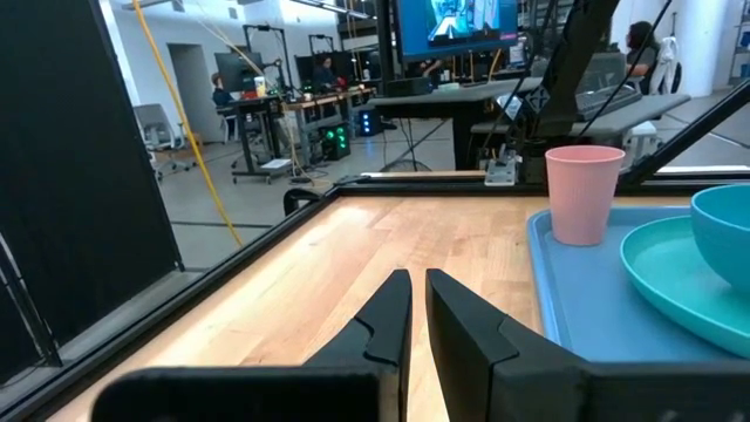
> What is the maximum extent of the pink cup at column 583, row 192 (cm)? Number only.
12.4
